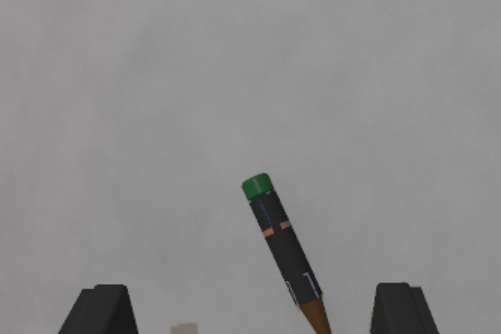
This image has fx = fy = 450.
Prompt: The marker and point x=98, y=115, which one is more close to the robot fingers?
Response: marker

